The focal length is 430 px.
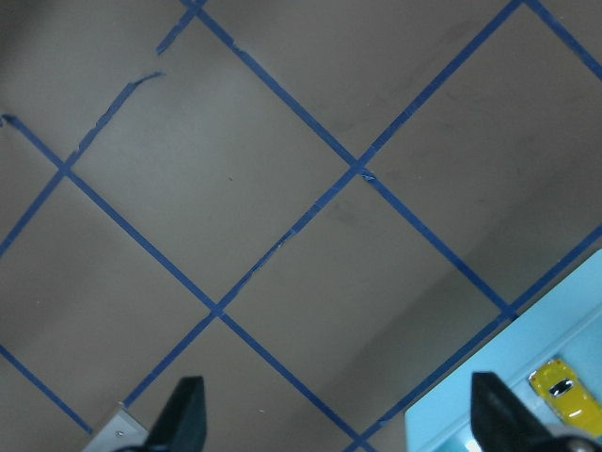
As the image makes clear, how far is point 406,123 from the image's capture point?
0.47m

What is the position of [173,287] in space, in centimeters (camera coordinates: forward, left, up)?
(53.0, 16.2, -7.9)

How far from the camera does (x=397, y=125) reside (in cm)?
47.2

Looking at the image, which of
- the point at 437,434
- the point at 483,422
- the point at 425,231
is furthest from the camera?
the point at 425,231

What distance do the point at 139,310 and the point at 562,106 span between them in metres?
0.53

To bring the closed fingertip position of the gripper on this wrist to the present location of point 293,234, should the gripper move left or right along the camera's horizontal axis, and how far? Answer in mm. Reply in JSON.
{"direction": "left", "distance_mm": 26}

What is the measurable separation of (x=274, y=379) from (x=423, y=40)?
1.395 ft

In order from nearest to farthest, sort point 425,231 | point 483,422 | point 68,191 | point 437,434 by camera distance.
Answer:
point 483,422 → point 437,434 → point 425,231 → point 68,191

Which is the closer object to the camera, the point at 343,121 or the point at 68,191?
the point at 343,121

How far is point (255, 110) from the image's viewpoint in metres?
0.48

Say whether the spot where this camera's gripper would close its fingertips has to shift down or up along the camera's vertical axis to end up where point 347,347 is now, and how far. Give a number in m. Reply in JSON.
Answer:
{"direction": "down", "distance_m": 0.088}

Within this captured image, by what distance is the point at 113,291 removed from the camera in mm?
539

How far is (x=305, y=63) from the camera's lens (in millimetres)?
471

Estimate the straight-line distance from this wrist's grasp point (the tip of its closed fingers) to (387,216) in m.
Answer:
0.35

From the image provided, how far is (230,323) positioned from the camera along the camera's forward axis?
0.53 metres

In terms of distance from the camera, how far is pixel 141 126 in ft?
1.64

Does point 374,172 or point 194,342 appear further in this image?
point 194,342

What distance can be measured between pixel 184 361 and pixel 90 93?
33.9 cm

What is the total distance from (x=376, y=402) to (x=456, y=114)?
0.35 m

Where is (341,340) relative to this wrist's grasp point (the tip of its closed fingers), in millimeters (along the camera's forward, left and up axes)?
(360, -31, -80)

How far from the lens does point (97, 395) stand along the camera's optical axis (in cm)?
56.5

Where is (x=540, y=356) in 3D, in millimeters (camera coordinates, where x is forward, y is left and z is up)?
(424, -229, -131)

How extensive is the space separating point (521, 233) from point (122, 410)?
0.54 metres

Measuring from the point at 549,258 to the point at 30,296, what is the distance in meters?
0.63

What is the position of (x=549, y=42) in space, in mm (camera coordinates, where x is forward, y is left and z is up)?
(443, -249, 185)

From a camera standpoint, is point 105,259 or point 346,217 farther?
point 105,259

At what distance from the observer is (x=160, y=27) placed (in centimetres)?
48.0
